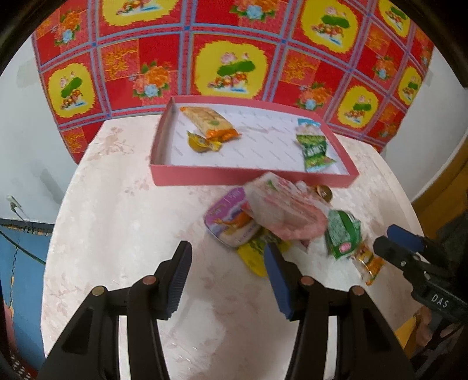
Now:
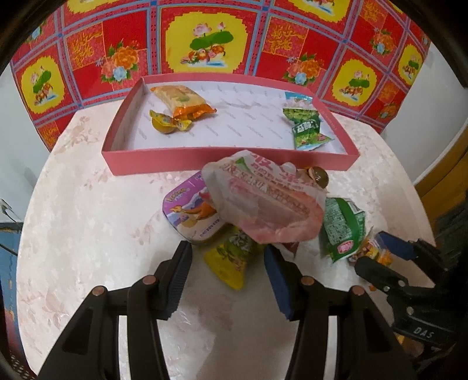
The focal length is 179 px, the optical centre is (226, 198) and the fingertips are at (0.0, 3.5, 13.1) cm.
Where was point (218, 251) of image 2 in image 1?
[251, 245]
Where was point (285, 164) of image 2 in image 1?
[299, 183]
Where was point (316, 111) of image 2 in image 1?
[323, 137]
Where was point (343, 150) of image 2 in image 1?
[345, 171]
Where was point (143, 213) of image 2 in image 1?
[185, 219]
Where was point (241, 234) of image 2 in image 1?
[269, 234]
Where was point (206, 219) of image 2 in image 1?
[242, 228]
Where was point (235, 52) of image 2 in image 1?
[256, 80]
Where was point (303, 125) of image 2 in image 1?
[312, 149]
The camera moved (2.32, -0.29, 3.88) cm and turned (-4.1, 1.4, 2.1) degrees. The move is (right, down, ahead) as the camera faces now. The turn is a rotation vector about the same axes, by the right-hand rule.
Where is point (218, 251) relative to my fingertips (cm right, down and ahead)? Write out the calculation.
In image 1: (251, 245)
Lens distortion: small
Without the rotation = (251, 245) rotated by (4.1, -1.4, -2.1) degrees = (248, 231)
Shift in x = 248 − 218 = 30 px
Pixels from centre = 248 − 226 = 22 px
Depth = (focal length × move right − pixels from centre × move ahead) / shift = (179 × 2.32 − 22 × 3.88) / 30 = (415.28 − 85.36) / 30 = 329.92 / 30 = 11.0 cm
Right of the camera = (x − centre x) × depth / focal length = (218 − 226) × 11.0 / 179 = -0.5 cm
Down from the camera = (y − centre y) × depth / focal length = (251 − 198) × 11.0 / 179 = 3.3 cm
Offset = (right, down, depth) − fingertips = (-0.5, 3.3, 11.0) − (0.0, 3.5, 13.1) = (-0.5, -0.2, -2.1) cm
Between the fingers? yes
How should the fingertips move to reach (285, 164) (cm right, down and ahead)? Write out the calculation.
In image 1: (299, 183)
Lens distortion: small
Without the rotation = (299, 183) rotated by (4.1, -1.4, -2.1) degrees = (294, 168)
Shift in x = 294 − 285 = 9 px, too small to triangulate
Depth ≈ 15.6 cm
Right of the camera ≈ 5.4 cm
Down from the camera ≈ -3.1 cm
Offset = (right, down, depth) − fingertips = (5.4, -3.1, 15.6) − (0.0, 3.5, 13.1) = (5.4, -6.6, 2.5) cm
Between the fingers? no
